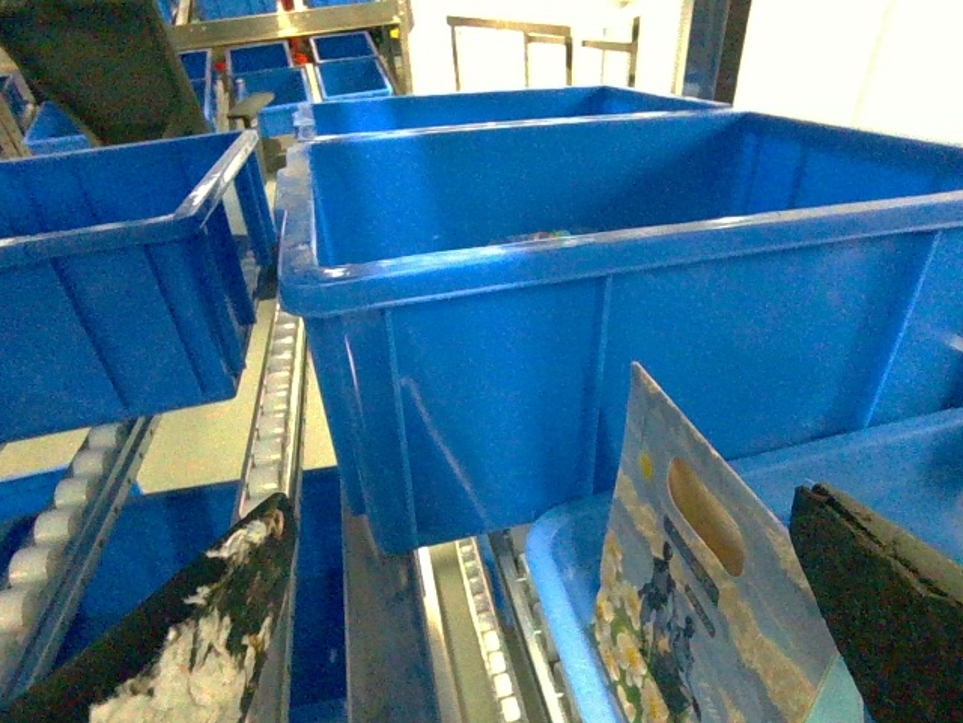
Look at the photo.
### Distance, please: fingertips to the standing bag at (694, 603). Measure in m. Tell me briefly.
My estimate: 0.138 metres.

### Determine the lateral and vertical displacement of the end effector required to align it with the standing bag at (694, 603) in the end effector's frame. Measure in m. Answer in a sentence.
It's 0.061 metres right and 0.105 metres down in the gripper's frame.

